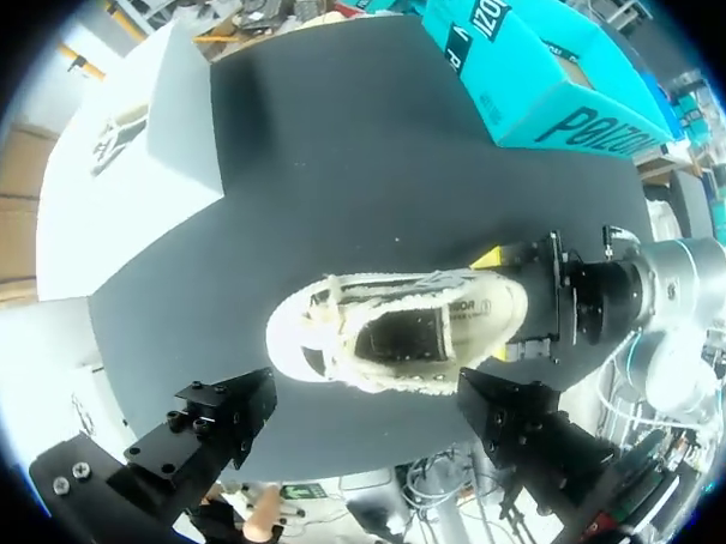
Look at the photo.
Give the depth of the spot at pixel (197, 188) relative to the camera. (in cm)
Estimated at 21.8 centimeters.
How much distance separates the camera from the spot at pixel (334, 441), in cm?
26.4 centimeters or so.
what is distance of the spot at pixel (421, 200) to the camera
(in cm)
Looks like 26.9 centimeters.
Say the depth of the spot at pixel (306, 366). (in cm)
That's 21.0 centimeters.
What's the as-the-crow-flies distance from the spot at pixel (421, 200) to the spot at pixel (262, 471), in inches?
approx 16.8 inches
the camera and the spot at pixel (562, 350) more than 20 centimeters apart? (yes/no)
Yes.
